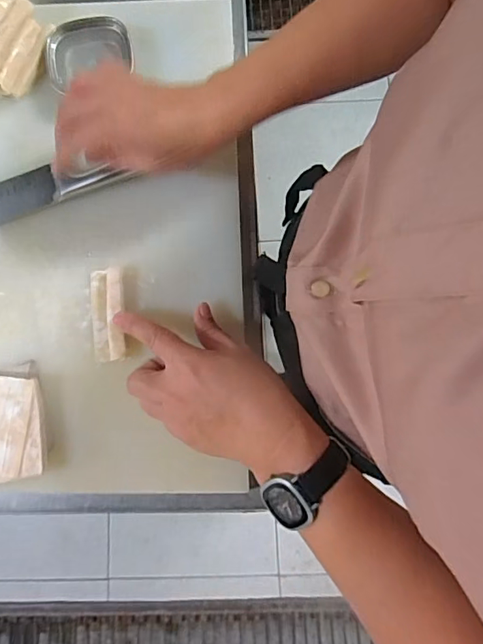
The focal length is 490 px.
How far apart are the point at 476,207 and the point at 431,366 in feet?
0.217

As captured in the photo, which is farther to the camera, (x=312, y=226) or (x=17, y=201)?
(x=17, y=201)

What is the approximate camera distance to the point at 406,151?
0.698 feet

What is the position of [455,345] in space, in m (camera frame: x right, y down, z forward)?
(0.083, 0.005, 0.203)

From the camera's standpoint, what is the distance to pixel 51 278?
0.419m

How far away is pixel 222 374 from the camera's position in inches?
13.65

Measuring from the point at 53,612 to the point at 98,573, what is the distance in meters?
0.141

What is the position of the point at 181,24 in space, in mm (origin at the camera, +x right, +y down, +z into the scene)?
(-63, -308, 447)

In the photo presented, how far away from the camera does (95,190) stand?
0.414 meters

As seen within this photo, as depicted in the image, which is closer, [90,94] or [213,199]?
[90,94]

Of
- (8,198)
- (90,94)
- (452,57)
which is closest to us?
(452,57)

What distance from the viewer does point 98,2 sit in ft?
1.425

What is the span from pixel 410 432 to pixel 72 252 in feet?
1.056

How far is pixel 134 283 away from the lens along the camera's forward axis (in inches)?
16.52

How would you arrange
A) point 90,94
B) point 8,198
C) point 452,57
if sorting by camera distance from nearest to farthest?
point 452,57 < point 90,94 < point 8,198

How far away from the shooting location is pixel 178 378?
0.354 m

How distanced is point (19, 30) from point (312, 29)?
283mm

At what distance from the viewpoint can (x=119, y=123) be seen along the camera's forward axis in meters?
0.315

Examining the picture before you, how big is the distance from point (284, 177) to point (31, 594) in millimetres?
1176

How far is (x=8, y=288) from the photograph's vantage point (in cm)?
41.5

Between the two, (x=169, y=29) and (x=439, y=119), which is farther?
(x=169, y=29)

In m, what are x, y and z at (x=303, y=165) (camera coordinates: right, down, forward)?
(0.091, -0.251, 0.723)

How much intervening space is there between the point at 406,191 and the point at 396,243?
0.024 meters
